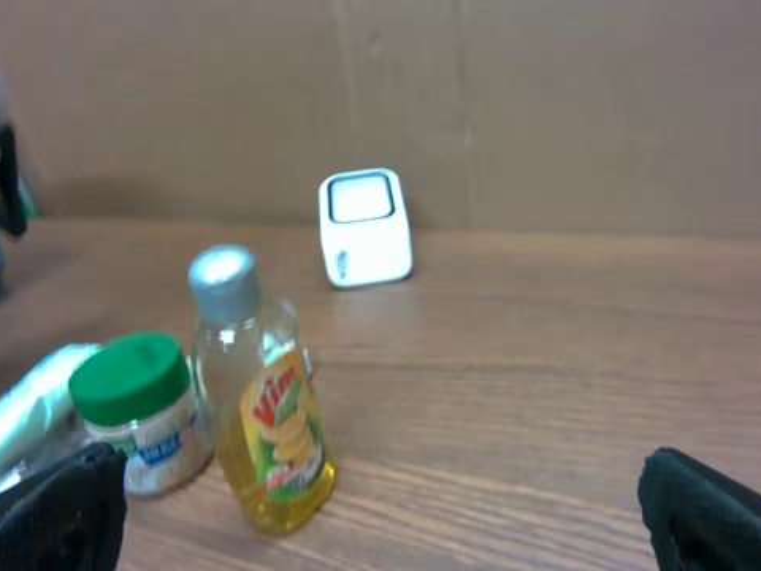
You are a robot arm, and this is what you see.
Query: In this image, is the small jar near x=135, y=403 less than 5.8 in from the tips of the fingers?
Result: No
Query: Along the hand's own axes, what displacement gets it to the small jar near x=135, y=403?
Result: Left 6.0 in, down 4.6 in and forward 6.6 in
